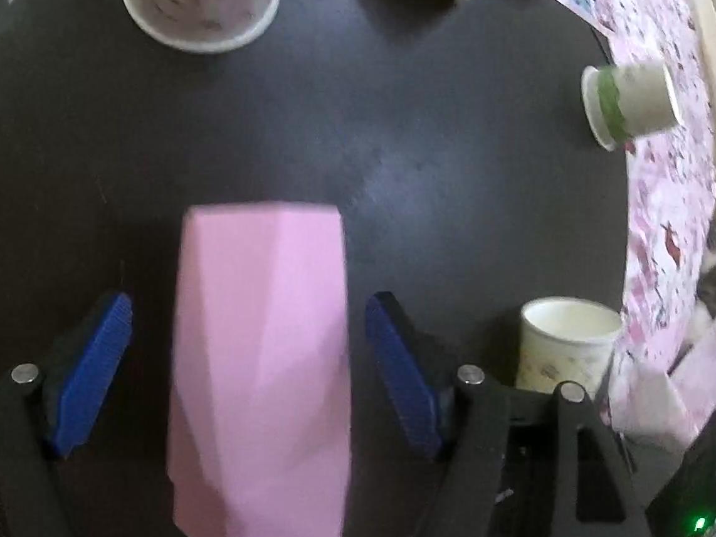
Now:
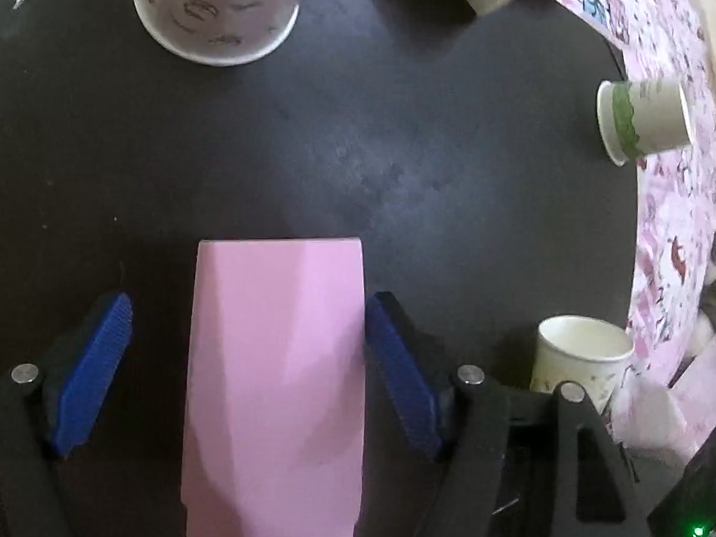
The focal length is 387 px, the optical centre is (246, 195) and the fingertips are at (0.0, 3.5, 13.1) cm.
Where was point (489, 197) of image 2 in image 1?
[483, 195]
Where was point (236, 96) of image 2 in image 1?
[222, 85]
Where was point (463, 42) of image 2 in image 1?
[443, 29]
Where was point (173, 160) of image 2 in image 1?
[162, 147]
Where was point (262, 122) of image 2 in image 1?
[245, 107]
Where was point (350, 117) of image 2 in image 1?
[331, 101]
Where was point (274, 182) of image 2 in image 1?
[258, 165]
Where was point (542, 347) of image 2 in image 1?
[527, 331]
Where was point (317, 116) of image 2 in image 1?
[299, 100]
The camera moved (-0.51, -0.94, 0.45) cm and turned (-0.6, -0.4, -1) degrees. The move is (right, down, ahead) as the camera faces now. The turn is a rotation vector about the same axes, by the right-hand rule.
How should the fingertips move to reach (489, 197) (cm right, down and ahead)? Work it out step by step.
Match in image 1: (483, 195)
Lens distortion: too large to triangulate
Depth by eye ≈ 17.3 cm
Right of the camera ≈ 12.7 cm
Down from the camera ≈ 0.1 cm
Offset = (right, down, depth) - fingertips = (12.7, 0.1, 17.3) - (0.0, 3.5, 13.1) = (12.7, -3.4, 4.2) cm
If I closed now, would that point be between the fingertips? no
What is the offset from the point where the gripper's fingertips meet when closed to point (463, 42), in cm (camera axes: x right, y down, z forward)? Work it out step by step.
Match in image 1: (443, 29)
Lens distortion: too large to triangulate
Depth by eye ≈ 17.3 cm
Right of the camera ≈ 11.6 cm
Down from the camera ≈ -8.2 cm
Offset = (right, down, depth) - fingertips = (11.6, -8.2, 17.3) - (0.0, 3.5, 13.1) = (11.6, -11.7, 4.2) cm
If I closed now, would that point be between the fingertips? no
